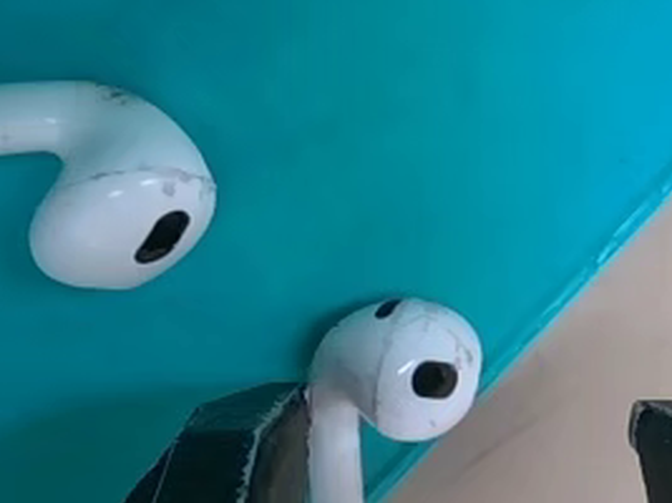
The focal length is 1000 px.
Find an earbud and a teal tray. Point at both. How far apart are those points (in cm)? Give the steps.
Earbud: at (398, 365), depth: about 9.7 cm
Teal tray: at (454, 8), depth: about 9.3 cm
Gap across the image: about 3.4 cm
Depth gap = 9.7 - 9.3 = 0.4 cm
Total distance = sqrt(gap across the image^2 + depth gap^2) = sqrt(3.4^2 + 0.4^2) = 3.4 cm
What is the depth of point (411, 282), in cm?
10.5
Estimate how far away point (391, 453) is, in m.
0.115
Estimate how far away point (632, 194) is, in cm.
10.9
